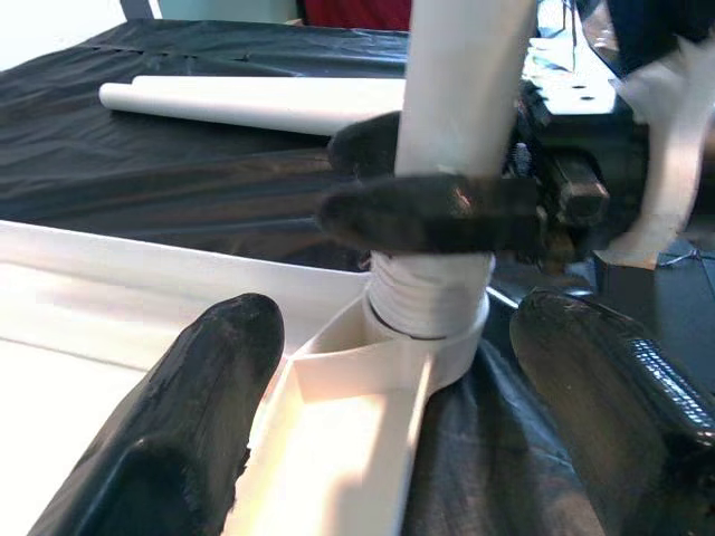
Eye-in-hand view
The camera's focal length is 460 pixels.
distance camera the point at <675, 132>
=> The point at <675, 132> sits about 12.0 cm away.
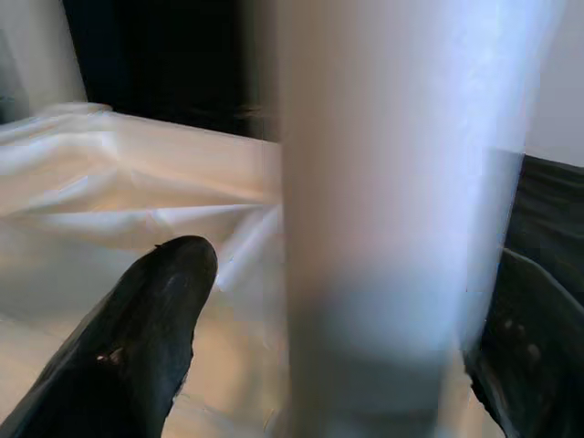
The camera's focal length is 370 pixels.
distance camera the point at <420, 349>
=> The point at <420, 349> sits about 6.1 cm away.
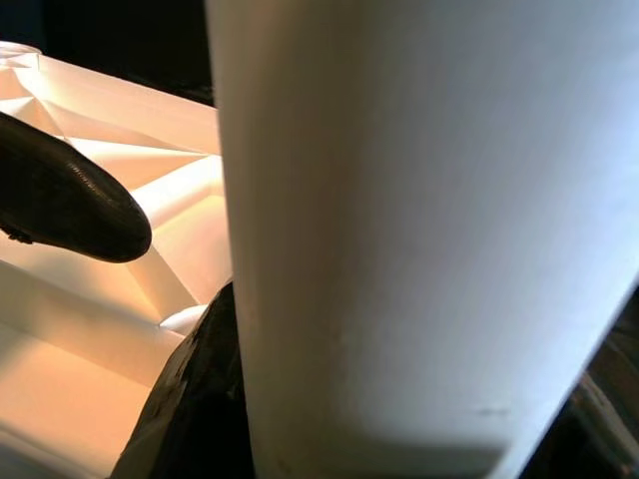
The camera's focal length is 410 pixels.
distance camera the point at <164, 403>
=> The point at <164, 403> sits about 5.8 cm away.
